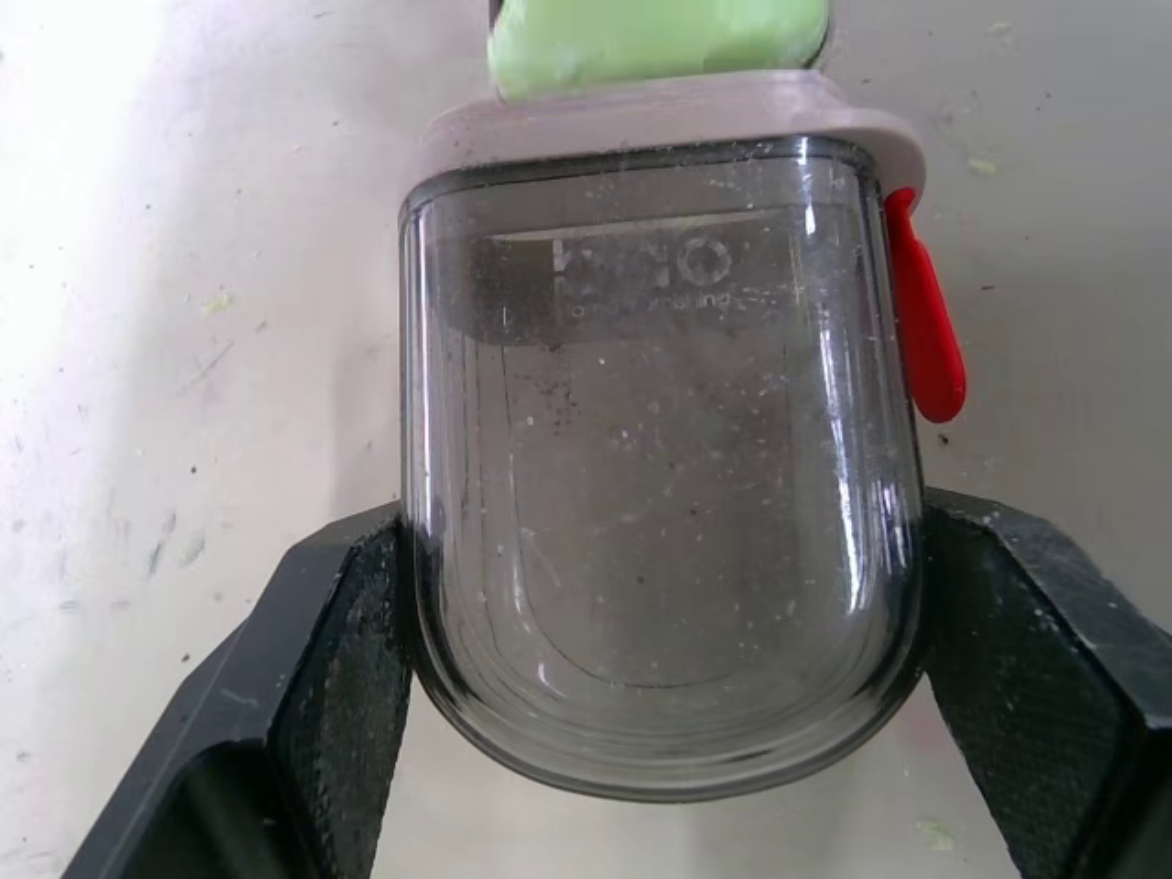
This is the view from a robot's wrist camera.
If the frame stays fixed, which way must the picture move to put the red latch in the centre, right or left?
left
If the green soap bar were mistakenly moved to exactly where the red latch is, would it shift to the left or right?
right
